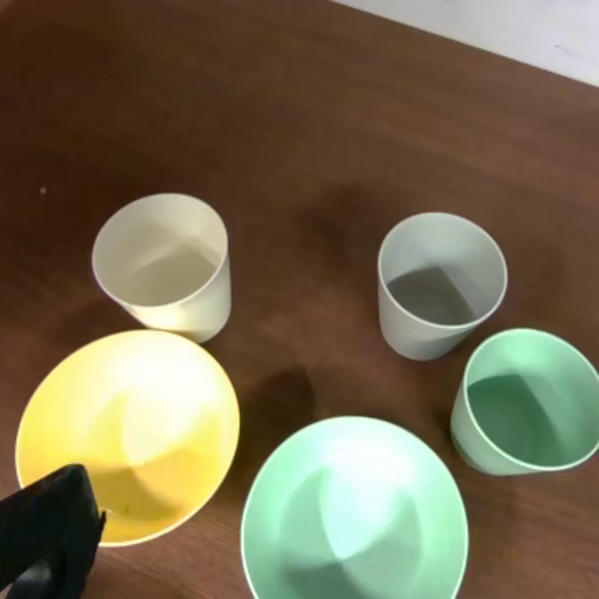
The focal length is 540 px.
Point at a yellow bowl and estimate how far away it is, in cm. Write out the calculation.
Location: (132, 416)
Edges: (51, 372), (213, 491)
Span in the image = √((213 - 51)² + (491 - 372)²) = 201 px
Real span ≈ 11.8 cm
Depth = focal length · real span / span in the image = 540 · 11.8 / 201 = 31.7 cm
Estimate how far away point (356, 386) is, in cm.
37.1
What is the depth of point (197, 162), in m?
0.453
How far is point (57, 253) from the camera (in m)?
0.405
